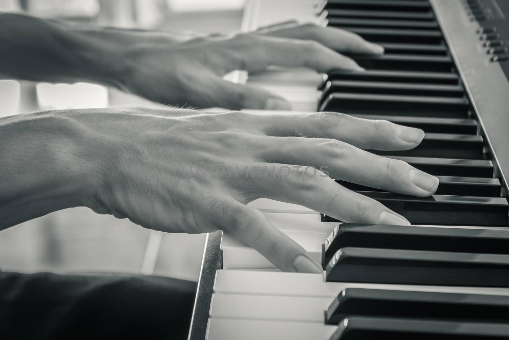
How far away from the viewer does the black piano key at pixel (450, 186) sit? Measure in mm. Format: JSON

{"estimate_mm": 333}

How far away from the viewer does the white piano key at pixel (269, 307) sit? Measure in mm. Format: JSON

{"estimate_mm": 287}

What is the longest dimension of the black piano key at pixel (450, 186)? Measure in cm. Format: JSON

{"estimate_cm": 8.3}

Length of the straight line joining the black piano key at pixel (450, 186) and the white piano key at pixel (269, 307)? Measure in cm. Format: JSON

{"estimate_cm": 11.6}

